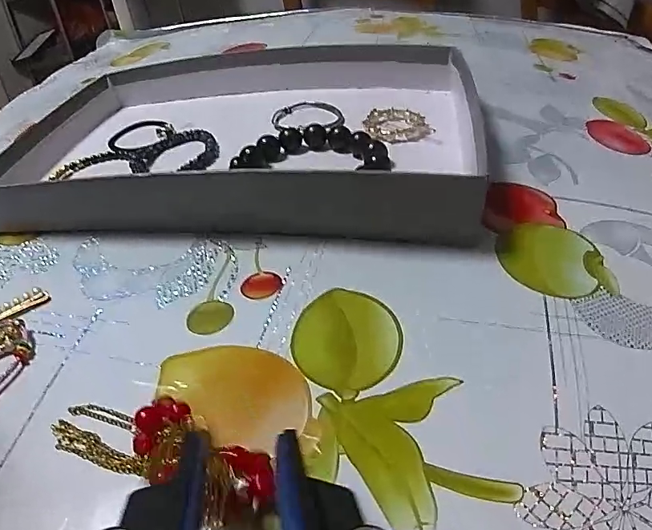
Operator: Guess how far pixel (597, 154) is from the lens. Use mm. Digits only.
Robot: 284
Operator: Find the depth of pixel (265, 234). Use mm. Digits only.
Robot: 235
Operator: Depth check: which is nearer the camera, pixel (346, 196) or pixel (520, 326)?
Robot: pixel (520, 326)
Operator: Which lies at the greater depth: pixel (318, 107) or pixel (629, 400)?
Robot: pixel (318, 107)
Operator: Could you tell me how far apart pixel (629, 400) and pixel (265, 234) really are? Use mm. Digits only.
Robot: 174
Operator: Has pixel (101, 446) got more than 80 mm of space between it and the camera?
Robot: yes
